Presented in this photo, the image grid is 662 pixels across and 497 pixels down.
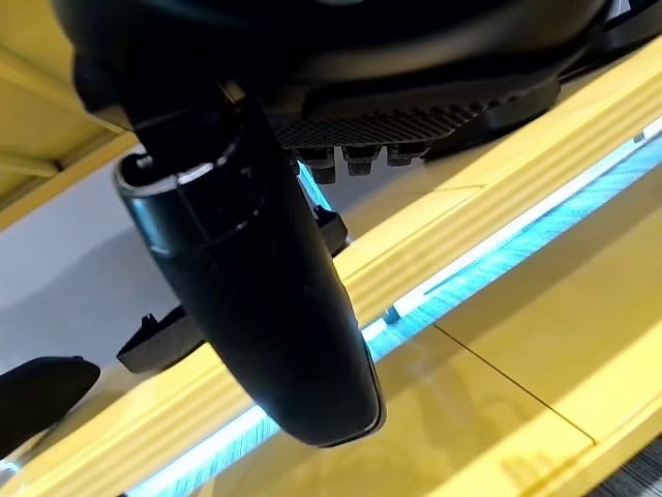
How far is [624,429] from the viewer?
39.1 centimetres

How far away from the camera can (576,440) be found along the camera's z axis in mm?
413

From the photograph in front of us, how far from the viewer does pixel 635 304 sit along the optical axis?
0.511m

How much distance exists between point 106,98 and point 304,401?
0.066m

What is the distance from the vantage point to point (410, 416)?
0.605 m

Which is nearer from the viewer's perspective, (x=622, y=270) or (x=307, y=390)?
(x=307, y=390)

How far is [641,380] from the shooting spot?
0.418 m

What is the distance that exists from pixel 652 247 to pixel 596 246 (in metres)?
0.099

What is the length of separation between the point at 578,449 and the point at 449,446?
0.176 m

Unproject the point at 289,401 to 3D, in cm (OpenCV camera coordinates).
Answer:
(-0.9, 3.2, 7.0)

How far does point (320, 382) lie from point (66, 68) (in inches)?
20.92

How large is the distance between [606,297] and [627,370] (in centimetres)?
16.3

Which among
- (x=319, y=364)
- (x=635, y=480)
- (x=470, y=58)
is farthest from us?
(x=635, y=480)

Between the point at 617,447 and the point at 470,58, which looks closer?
the point at 470,58

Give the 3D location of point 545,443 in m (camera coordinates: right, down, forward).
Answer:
(0.300, 0.256, 0.432)

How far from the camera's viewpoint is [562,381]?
19.12 inches

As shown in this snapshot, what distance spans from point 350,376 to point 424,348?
72.7 cm

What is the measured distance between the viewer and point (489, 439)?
48.2 cm

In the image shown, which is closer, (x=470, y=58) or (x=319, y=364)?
(x=470, y=58)

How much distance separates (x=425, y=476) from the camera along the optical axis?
49.4 cm

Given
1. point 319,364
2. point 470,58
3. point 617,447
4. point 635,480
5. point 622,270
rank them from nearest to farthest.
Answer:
point 470,58 → point 319,364 → point 617,447 → point 635,480 → point 622,270

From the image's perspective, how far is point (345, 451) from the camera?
625mm

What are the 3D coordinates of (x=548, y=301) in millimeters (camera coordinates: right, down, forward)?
(442, 88, 631)
